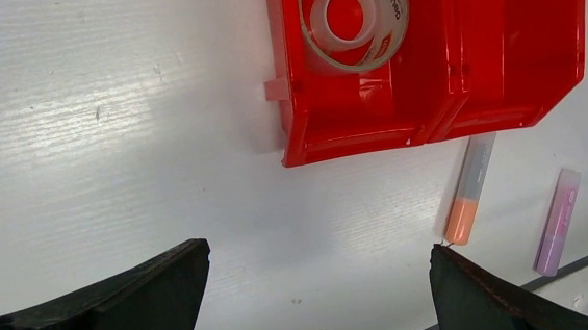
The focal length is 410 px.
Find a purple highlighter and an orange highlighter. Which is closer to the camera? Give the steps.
Purple highlighter: at (554, 240), depth ~ 44.1 cm
Orange highlighter: at (480, 149), depth ~ 38.6 cm
Comparison: 38.6 < 44.1
Closer to the camera: orange highlighter
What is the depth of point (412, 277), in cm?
40.0
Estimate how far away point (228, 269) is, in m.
0.331
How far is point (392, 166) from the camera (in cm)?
36.6
